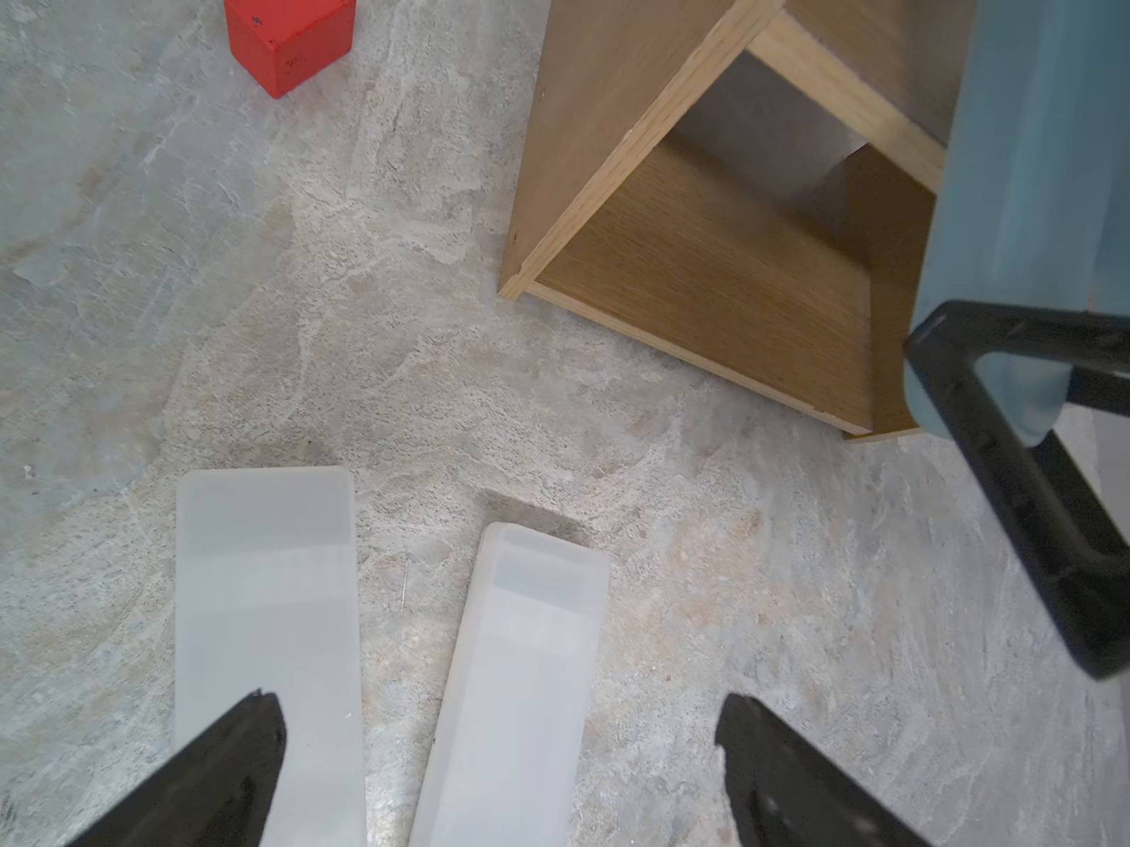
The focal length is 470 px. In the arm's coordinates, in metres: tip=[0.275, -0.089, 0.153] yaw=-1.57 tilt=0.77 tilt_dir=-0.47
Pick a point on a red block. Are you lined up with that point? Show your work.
Red block: at (288, 37)
Going straight down, the gripper lands at: (381, 615)
Gap right in the picture: about -0.059 m
Gap up in the picture: about 0.247 m
Picture right, in the arm's axes = (cos(yaw), sin(yaw)) = (cos(-1.57), sin(-1.57)) = (0.001, -1.000)
Picture up, in the arm's axes = (-sin(yaw), cos(yaw)) = (1.000, 0.001)
Move = gap right * picture right + gap up * picture up = -0.059 * (0.001, -1.000) + 0.247 * (1.000, 0.001) = (0.247, 0.059) m
New position = tip + move = (0.275, -0.089) + (0.247, 0.059) = (0.522, -0.030) m
Length of the move = sqrt(0.247^2 + 0.059^2) = 0.254 m
Lined up (within 0.02 m)? 0.254 >= 0.02, so no
